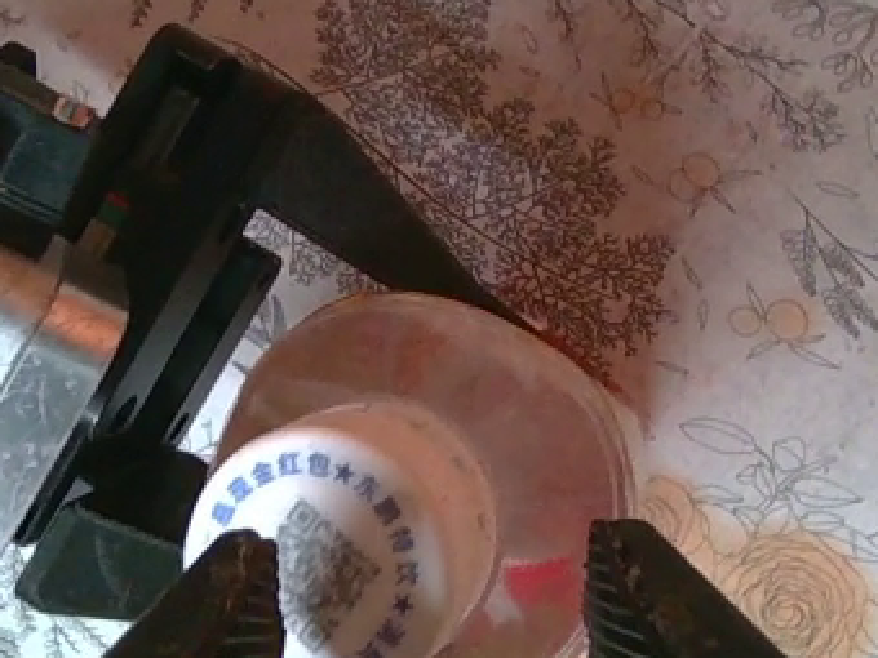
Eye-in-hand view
**Question:** How far must the arm move sideways so the gripper is aligned with the cap at (344, 584)?
**Answer:** left by 0.009 metres

